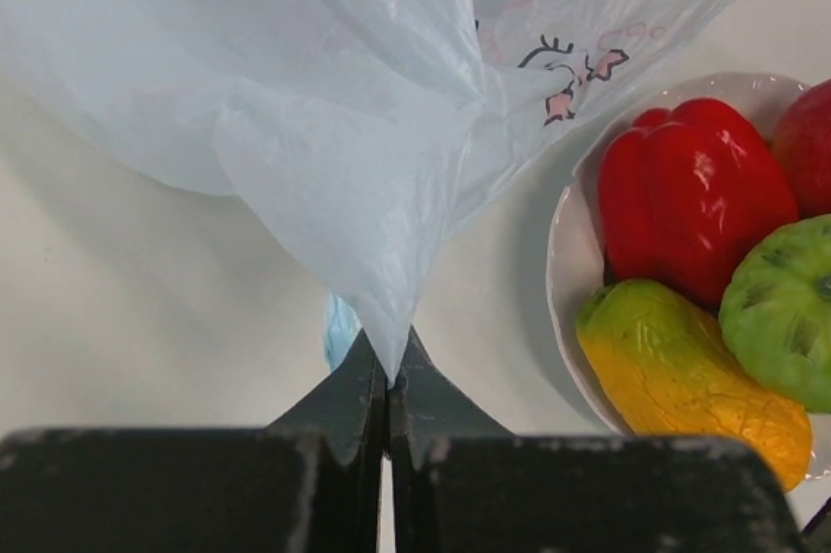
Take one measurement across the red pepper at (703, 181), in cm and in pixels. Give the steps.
Physical size ≈ 8.7 cm
Edges: (616, 276), (754, 127)
Size in the image = √((754 - 616)² + (276 - 127)²) = 203 px
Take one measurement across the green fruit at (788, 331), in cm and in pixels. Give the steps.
Physical size ≈ 6.1 cm
Edges: (788, 226), (788, 395)
Size in the image = 395 - 226 = 169 px
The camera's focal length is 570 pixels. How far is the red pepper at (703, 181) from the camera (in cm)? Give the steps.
Depth = focal length × physical size / size in the image = 570 × 8.7 / 203 = 24.4 cm
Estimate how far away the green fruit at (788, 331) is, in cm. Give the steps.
Depth = focal length × physical size / size in the image = 570 × 6.1 / 169 = 20.6 cm
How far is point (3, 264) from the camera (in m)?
0.296
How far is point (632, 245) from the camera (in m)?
0.262
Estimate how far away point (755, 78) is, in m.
0.295
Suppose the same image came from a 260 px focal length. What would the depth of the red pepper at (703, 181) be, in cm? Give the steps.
Depth = focal length × physical size / size in the image = 260 × 8.7 / 203 = 11.1 cm
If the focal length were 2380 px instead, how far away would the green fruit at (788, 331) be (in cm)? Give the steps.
Depth = focal length × physical size / size in the image = 2380 × 6.1 / 169 = 85.9 cm
